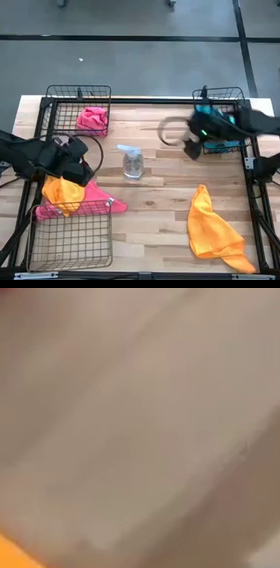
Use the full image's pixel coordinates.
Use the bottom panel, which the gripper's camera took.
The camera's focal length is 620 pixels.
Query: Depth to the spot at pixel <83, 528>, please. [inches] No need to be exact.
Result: 12 in
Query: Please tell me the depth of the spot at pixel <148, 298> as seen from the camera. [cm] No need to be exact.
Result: 32 cm
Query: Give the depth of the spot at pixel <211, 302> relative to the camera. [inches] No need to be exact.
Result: 12 in
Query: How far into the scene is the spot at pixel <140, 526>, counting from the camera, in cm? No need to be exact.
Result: 29 cm
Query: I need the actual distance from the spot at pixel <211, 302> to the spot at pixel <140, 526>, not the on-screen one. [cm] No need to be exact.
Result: 11 cm
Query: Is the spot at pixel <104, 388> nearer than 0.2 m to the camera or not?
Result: no
